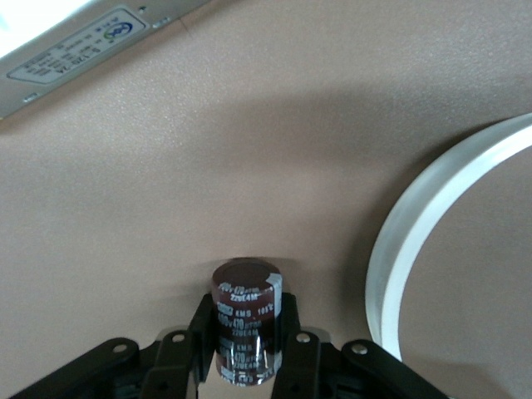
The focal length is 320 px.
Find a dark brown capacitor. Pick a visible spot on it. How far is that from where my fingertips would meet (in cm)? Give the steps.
Where the fingertips would meet: at (248, 324), depth ≈ 16.4 cm
Dark brown capacitor: at (246, 303), depth ≈ 12.5 cm
Ahead = object depth − fingertip depth = 12.5 − 16.4 = -3.9 cm
Right of the fingertips ≈ 0.2 cm
Down from the fingertips ≈ -2.3 cm
Distance = √(ahead² + right² + down²) = √((-3.9)² + 0.2² + (-2.3)²) = 4.5 cm
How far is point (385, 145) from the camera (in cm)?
13.9
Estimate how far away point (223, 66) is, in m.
0.133
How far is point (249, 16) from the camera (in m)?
0.128
